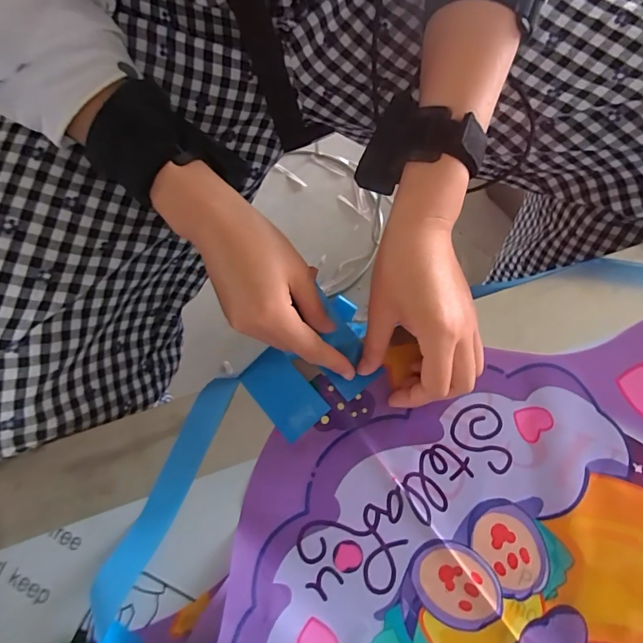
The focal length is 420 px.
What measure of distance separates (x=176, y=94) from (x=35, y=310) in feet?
0.66

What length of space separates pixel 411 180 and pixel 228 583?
30.0 cm

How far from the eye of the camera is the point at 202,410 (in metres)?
0.33

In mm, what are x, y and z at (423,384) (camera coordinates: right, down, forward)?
(73, 45, 293)

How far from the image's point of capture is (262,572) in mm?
294

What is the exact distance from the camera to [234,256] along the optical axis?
0.931 feet

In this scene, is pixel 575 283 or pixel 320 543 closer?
pixel 320 543

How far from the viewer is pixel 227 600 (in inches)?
10.95

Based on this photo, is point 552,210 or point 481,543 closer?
point 481,543

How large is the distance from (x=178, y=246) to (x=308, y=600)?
302 mm

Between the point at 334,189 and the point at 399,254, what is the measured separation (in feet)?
2.21

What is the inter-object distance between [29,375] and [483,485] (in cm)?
34.4

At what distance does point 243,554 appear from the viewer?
296mm

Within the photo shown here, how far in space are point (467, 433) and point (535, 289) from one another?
13.4 cm

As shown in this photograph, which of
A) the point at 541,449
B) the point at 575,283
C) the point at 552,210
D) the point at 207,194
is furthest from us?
the point at 552,210

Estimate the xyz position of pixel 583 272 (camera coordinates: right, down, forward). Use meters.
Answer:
(0.226, -0.042, 0.354)

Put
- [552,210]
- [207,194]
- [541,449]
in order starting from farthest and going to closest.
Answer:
[552,210]
[541,449]
[207,194]

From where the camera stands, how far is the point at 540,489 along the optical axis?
308 millimetres

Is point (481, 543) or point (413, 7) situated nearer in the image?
point (481, 543)

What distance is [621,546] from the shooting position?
0.960 feet

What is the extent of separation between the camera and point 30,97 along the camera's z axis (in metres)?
0.27

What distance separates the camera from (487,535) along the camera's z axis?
303mm

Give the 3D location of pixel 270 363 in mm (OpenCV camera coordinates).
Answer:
(-41, 34, 340)
